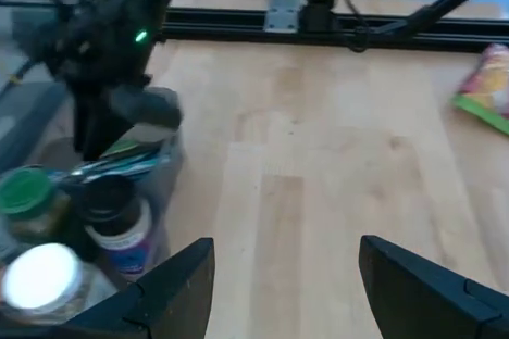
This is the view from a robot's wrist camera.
> Printing this photo line by line beginning at the top, would the spice jar near (54, 285) start printing earlier than the green-lidded jar near (29, 202)?
1: no
2: yes
1
> Zoomed in at the top of this image and scrolling down, which of the spice jar near (54, 285) or the green-lidded jar near (29, 202) comes into view first?
1: the spice jar
2: the green-lidded jar
2
